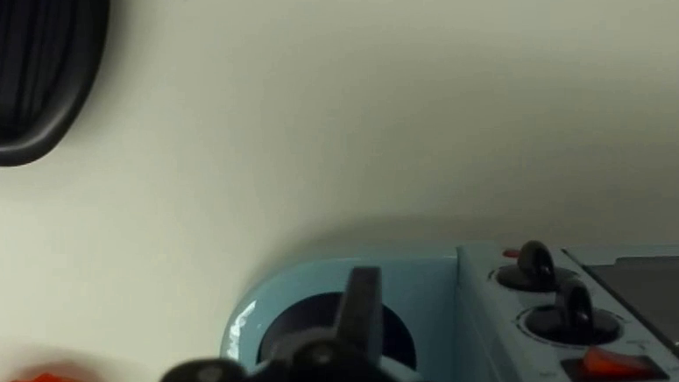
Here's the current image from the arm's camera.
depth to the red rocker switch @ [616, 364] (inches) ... 8.0
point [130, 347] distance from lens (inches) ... 15.9
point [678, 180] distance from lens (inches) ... 14.6
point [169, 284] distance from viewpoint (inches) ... 15.5
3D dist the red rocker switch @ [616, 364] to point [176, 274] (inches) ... 10.5
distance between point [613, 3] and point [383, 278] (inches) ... 8.1
